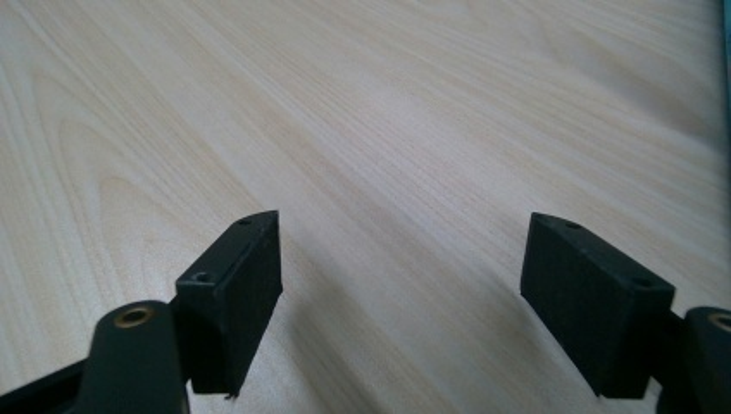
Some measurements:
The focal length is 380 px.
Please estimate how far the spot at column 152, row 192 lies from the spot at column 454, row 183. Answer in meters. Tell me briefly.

Roughly 0.108m.

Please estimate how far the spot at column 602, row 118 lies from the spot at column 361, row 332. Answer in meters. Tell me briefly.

Roughly 0.117m.

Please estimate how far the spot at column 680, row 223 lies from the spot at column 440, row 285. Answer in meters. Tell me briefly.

Roughly 0.078m.

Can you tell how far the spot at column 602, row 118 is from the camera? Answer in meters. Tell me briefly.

I'd say 0.138m.

